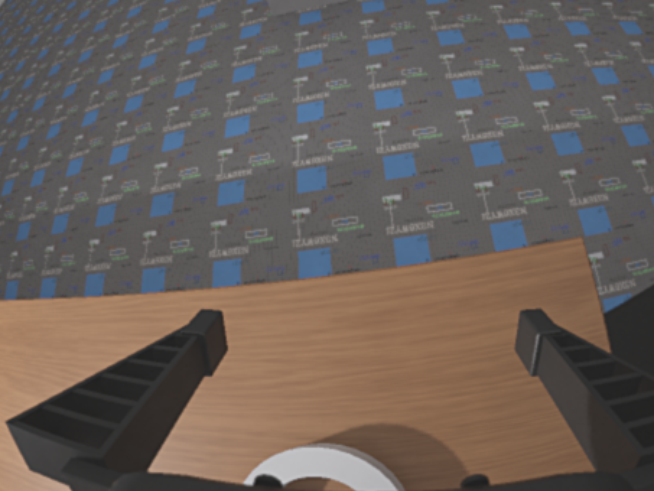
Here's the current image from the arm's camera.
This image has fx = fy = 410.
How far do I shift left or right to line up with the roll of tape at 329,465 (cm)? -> left: 2.5 cm
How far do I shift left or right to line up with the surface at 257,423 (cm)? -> left: 8.0 cm
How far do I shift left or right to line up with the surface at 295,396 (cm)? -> left: 5.3 cm
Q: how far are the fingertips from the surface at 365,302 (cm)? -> approximately 14.6 cm
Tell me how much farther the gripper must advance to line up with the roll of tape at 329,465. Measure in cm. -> approximately 5.4 cm
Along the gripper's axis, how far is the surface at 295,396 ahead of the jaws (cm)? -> approximately 10.3 cm
